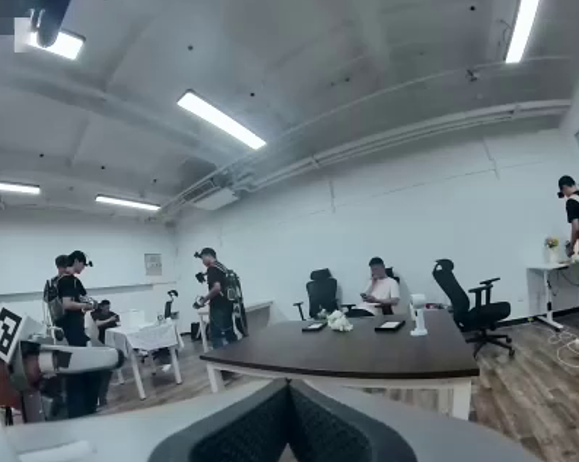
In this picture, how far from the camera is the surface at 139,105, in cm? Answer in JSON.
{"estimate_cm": 251}

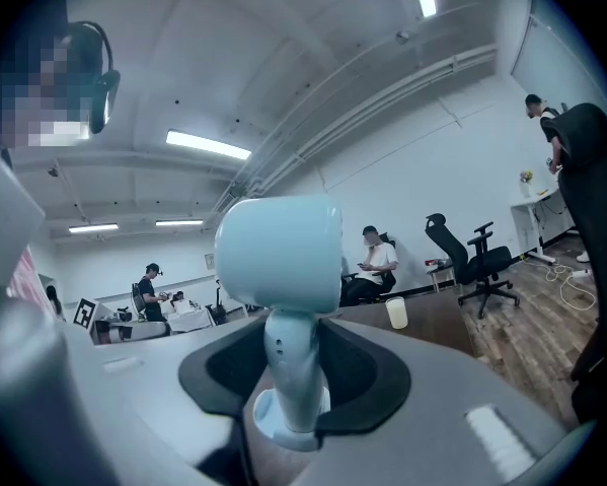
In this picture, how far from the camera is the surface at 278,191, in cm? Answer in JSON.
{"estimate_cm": 360}

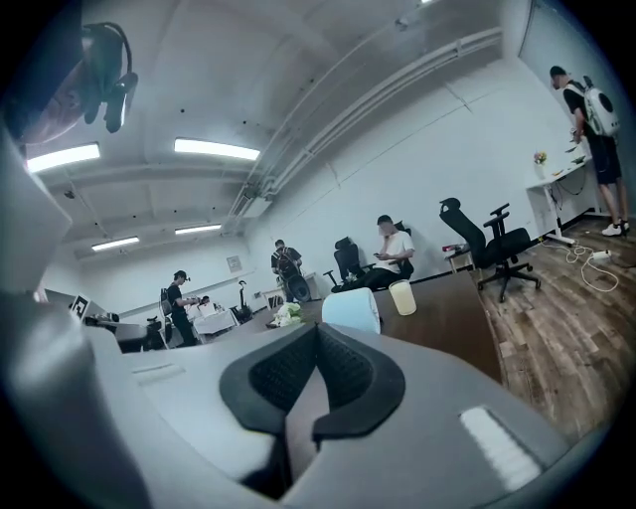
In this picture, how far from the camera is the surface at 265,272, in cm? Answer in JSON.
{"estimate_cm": 506}

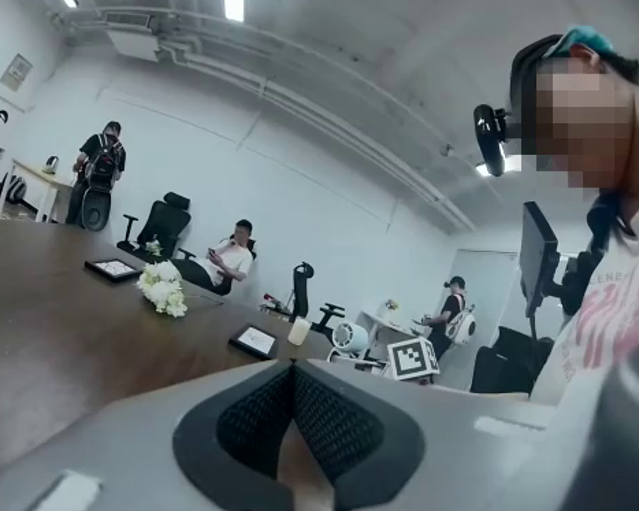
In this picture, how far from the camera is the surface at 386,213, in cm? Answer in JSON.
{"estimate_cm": 320}

